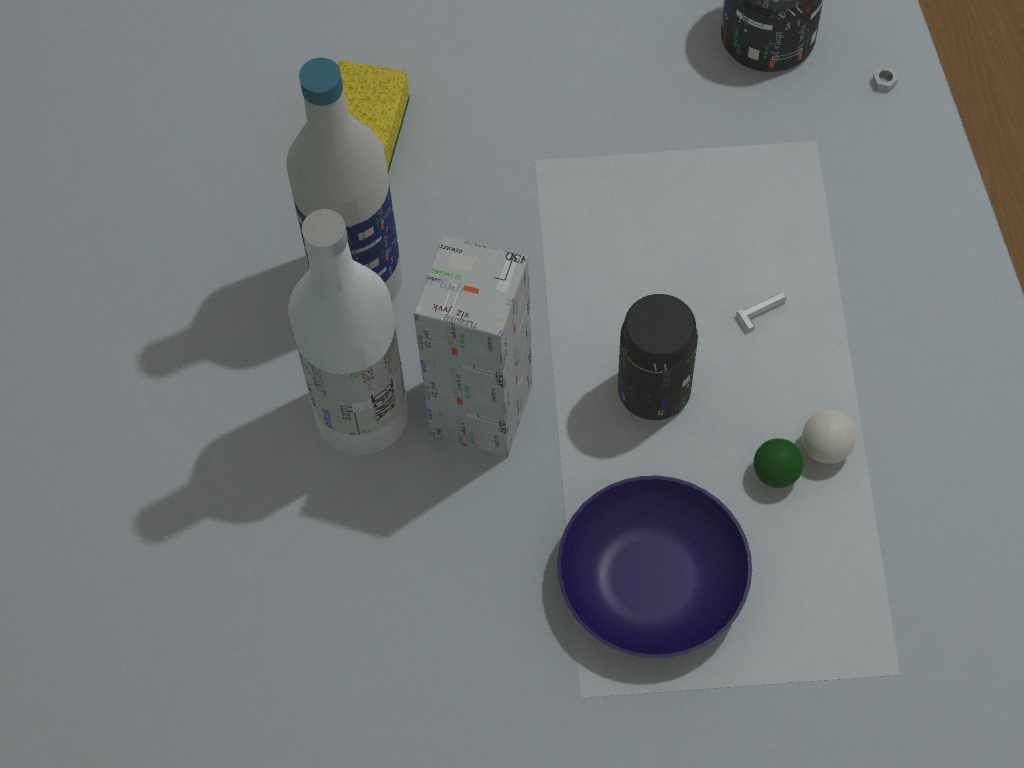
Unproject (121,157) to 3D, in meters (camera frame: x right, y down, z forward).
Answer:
(-0.342, -0.198, 1.808)

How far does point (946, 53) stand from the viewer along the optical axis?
2806 millimetres

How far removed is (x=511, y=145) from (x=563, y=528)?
362mm

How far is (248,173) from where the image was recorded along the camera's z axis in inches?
70.78

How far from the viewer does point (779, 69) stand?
1822mm

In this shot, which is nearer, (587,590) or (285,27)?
(587,590)

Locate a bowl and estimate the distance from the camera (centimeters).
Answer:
[654, 566], 162.6 centimeters

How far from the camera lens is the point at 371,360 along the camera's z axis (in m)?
1.539

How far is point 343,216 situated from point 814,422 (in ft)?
1.331

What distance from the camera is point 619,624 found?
1602 millimetres

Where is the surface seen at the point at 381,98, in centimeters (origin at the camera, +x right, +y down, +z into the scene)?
(-11.2, -24.6, 178.1)

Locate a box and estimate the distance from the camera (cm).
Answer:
(475, 344), 150.5 cm

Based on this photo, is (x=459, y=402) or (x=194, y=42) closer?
(x=459, y=402)

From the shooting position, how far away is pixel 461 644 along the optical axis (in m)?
1.606

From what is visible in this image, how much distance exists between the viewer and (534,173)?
179.1 cm

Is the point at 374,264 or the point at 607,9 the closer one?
the point at 374,264

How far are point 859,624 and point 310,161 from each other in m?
0.553

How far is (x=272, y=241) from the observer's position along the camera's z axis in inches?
69.58

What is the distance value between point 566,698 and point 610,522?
14.5 cm
